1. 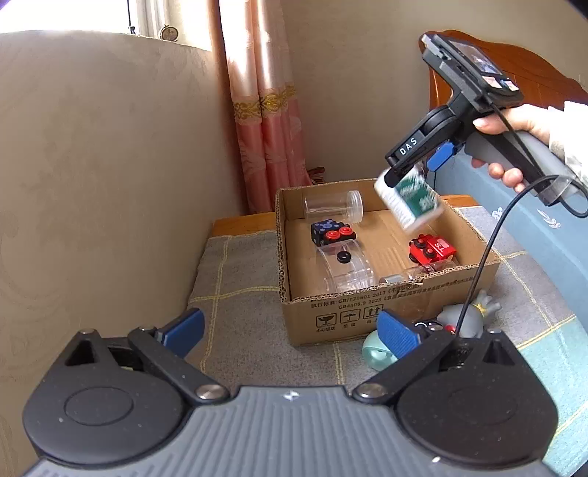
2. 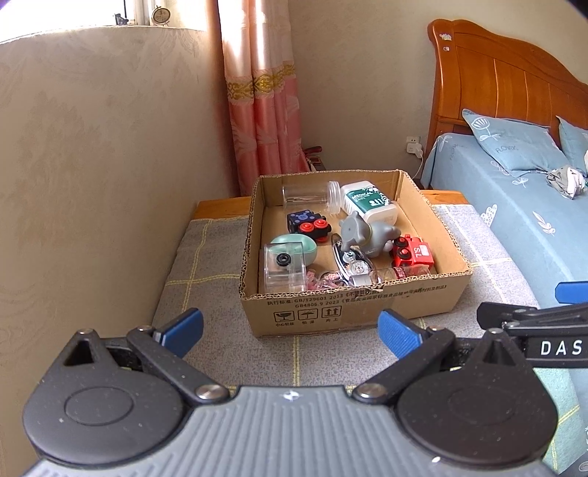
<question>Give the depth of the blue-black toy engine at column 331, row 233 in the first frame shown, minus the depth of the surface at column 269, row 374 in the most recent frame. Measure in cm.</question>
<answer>11</answer>
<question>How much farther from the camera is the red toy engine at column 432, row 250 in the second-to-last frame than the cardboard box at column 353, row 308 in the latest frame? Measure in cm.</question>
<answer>5</answer>
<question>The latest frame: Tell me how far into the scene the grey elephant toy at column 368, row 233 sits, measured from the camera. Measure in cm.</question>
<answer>32</answer>
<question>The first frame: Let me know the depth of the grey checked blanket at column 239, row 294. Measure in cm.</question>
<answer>36</answer>
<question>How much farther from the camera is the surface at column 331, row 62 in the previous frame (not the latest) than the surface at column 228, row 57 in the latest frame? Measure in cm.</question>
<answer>56</answer>
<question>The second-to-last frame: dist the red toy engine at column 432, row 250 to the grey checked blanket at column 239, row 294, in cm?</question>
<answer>26</answer>
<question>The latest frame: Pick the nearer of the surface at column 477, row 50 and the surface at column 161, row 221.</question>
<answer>surface at column 161, row 221</answer>
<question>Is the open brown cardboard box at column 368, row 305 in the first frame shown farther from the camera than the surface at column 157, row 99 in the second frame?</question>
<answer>no</answer>
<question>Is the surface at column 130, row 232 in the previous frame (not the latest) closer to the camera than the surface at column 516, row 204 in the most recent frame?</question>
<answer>yes</answer>
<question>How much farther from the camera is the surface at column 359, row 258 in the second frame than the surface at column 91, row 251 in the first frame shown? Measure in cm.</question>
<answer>17</answer>
